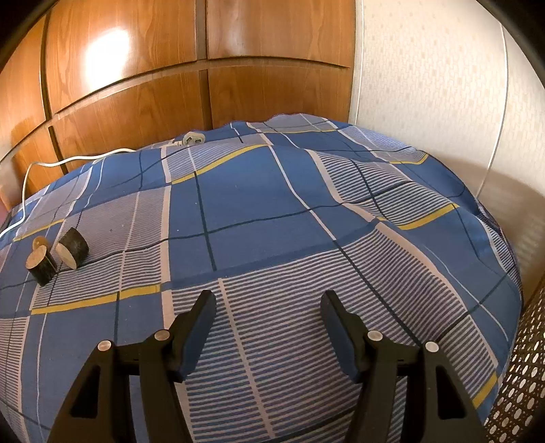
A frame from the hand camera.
The range from the camera to the blue worktop cloth at (259, 191) is 21.7 cm.
Taking depth into account, the blue worktop cloth at (259, 191) and pixel (349, 126) are 32.5 cm apart.
The z-distance from the camera to pixel (134, 88) is 28.3 cm.
Between pixel (257, 232) and pixel (130, 388), the lens is nearest to pixel (130, 388).
The camera is separated from pixel (273, 226) by 17.7 cm.
